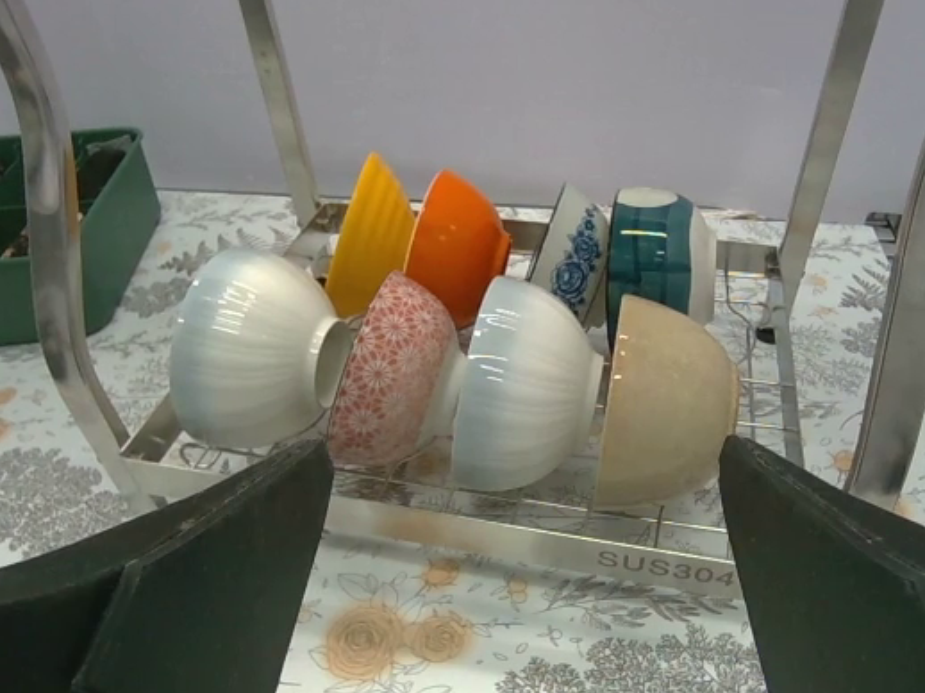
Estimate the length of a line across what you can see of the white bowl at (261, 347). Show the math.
Real span ≈ 10.6 cm
Edge pixels: (225, 445), (288, 263)
Apparent span = √((288 - 225)² + (445 - 263)²) = 193 px
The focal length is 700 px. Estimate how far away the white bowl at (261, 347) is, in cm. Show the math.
Depth = focal length · real span / apparent span = 700 · 10.6 / 193 = 38.4 cm
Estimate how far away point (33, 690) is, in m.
0.061
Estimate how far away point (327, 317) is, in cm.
39.8
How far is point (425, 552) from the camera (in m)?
0.416
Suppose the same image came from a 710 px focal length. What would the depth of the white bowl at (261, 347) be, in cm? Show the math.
Depth = focal length · real span / apparent span = 710 · 10.6 / 193 = 39.0 cm
